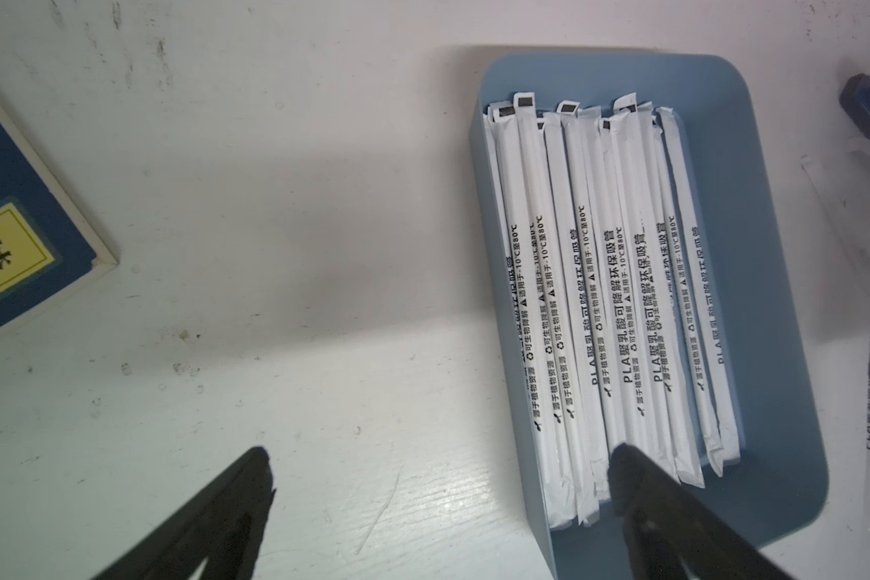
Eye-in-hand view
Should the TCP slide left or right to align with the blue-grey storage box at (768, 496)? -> right
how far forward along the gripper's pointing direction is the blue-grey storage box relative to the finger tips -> 0.070 m
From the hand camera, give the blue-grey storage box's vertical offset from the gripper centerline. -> down: 0.128 m
